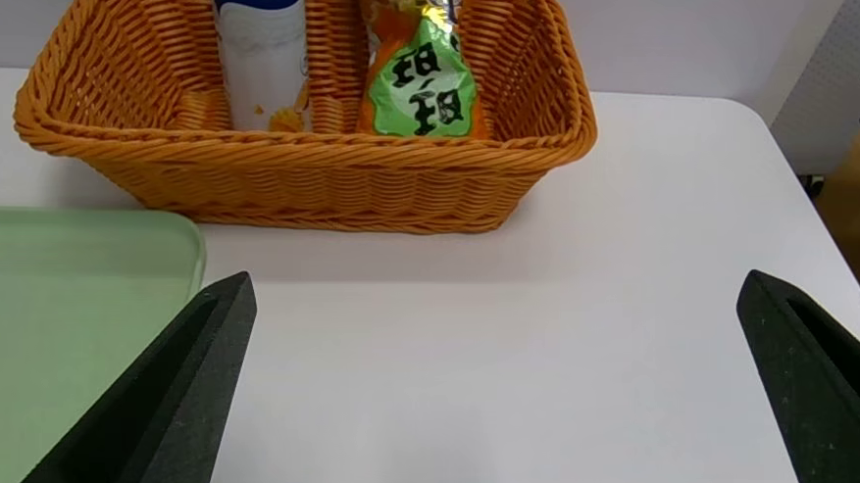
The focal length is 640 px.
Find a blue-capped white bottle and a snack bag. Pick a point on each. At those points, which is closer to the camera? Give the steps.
Blue-capped white bottle: at (271, 5), depth ≈ 32.5 cm
Snack bag: at (423, 98), depth ≈ 36.0 cm
Depths: 32.5 < 36.0
Closer to the camera: blue-capped white bottle
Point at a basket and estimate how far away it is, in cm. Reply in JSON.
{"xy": [123, 106], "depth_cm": 38.8}
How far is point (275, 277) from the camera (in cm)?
36.9
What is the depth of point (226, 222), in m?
0.39
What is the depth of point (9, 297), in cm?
34.2
